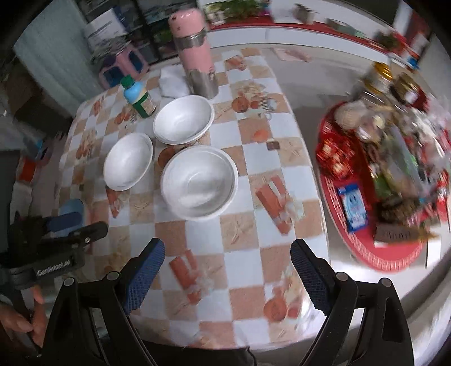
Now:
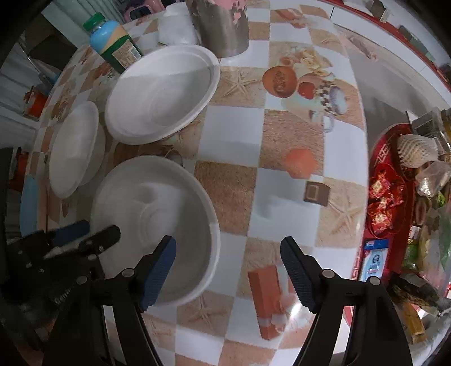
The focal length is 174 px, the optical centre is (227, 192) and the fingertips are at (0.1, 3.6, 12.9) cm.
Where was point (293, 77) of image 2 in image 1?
[246, 101]
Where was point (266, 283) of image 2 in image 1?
[267, 195]
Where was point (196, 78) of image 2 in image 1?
[198, 113]
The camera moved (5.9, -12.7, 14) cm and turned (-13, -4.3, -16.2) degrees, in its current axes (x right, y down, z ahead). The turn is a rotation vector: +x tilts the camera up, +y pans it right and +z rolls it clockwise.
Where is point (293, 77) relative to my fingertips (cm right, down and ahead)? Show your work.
Same point in image 1: (246, 101)
Lens distortion: too large to triangulate
Estimated depth ≈ 16.1 cm
Right of the camera ≈ 7.8 cm
Down from the camera ≈ -13.5 cm
Offset = (right, down, depth) - fingertips = (7.8, -13.5, 16.1) - (0.1, 3.6, 12.9) = (7.7, -17.1, 3.2) cm
Between the fingers? no
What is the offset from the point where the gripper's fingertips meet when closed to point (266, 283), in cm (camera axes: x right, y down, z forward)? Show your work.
Same point in image 1: (267, 195)
Lens distortion: too large to triangulate
Estimated depth ≈ 14.9 cm
Right of the camera ≈ 3.8 cm
Down from the camera ≈ 8.9 cm
Offset = (right, down, depth) - fingertips = (3.8, 8.9, 14.9) - (0.1, 3.6, 12.9) = (3.7, 5.3, 2.0) cm
Between the fingers? no
